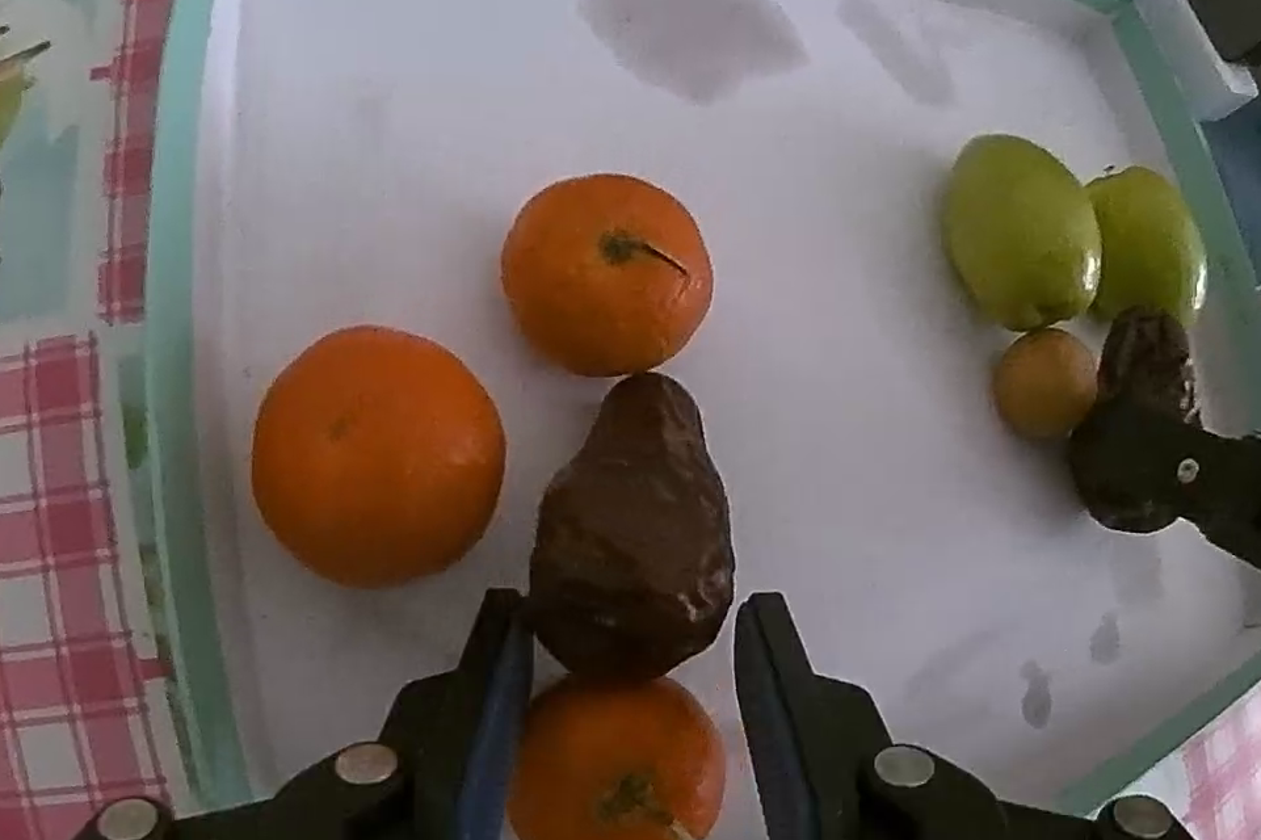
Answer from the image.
Scanning this photo from top to bottom, which do you reach first, the dark brown wrinkled fruit at pixel (629, 557) or the small tan round fruit at pixel (1045, 379)? the small tan round fruit
Measuring horizontal pixel position from the image's left edge, is the dark brown wrinkled fruit at pixel (629, 557) farther from that edge than the small tan round fruit at pixel (1045, 379)? no
Should a gripper that must stay clear of the dark brown wrinkled fruit at pixel (629, 557) avoid moving right from the small tan round fruit at pixel (1045, 379), as seen by the camera? no
Relative to the small tan round fruit at pixel (1045, 379), does the dark brown wrinkled fruit at pixel (629, 557) belong to the background or the foreground of the shot? the foreground
If depth is the z coordinate along the optical axis, pointing away from the lens, is the depth of the small tan round fruit at pixel (1045, 379) lower than that of the dark brown wrinkled fruit at pixel (629, 557)? no
